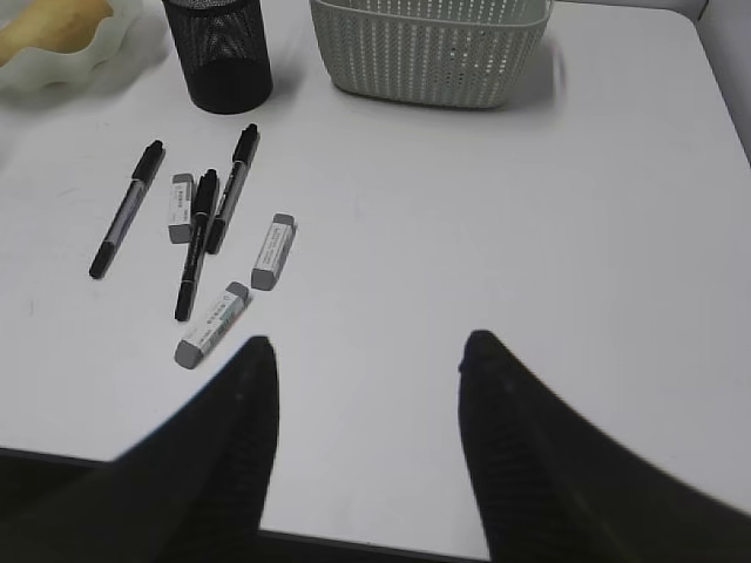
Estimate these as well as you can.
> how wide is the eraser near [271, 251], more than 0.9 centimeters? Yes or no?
Yes
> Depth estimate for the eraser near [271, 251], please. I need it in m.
0.398 meters
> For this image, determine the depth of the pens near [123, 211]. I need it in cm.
42.4 centimeters
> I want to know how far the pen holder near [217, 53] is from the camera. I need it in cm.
45.6 centimeters
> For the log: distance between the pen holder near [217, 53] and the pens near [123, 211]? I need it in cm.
14.4 centimeters
